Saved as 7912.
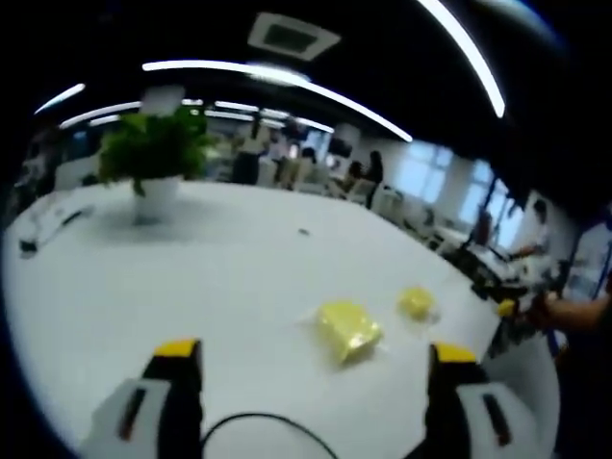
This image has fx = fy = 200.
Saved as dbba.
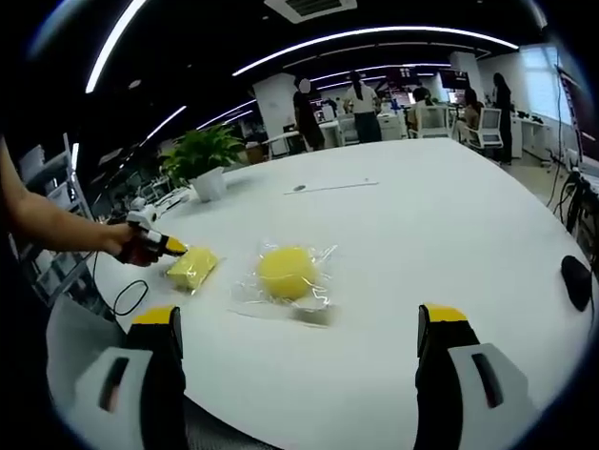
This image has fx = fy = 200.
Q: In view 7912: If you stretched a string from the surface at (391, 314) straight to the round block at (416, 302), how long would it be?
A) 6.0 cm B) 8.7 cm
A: A) 6.0 cm
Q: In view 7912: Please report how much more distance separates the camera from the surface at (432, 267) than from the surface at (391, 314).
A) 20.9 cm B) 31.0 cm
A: B) 31.0 cm
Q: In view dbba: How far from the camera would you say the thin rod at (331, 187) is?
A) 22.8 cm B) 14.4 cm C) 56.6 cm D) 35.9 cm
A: C) 56.6 cm
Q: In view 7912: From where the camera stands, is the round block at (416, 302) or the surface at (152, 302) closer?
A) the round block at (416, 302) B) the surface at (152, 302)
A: B) the surface at (152, 302)
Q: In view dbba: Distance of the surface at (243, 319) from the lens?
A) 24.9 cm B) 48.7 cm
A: A) 24.9 cm
